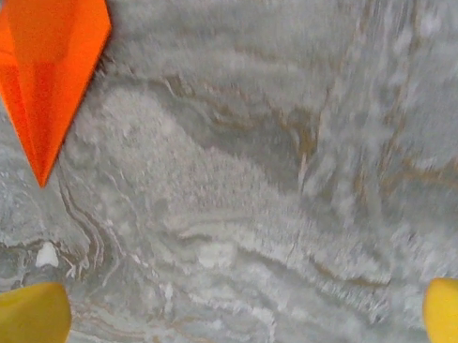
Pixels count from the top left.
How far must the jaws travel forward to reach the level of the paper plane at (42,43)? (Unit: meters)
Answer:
Still 0.232 m.
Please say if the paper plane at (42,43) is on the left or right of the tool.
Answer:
Should be left.
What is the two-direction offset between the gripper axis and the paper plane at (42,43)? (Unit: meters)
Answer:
You'd move 0.159 m left and 0.033 m up.
